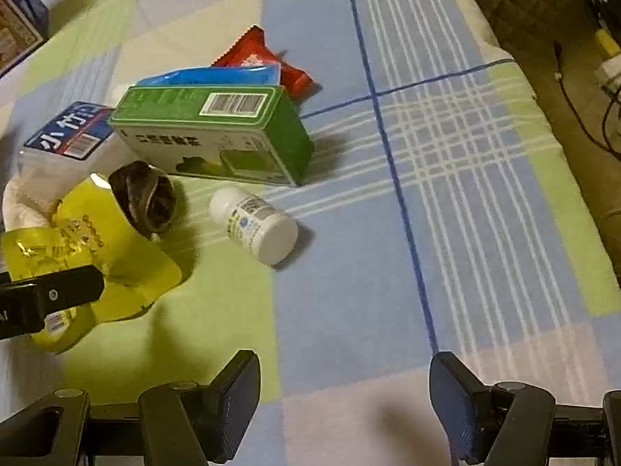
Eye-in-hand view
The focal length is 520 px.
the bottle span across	25 mm
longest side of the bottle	53 mm
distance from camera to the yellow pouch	264 mm
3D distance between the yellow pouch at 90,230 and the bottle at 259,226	98 mm
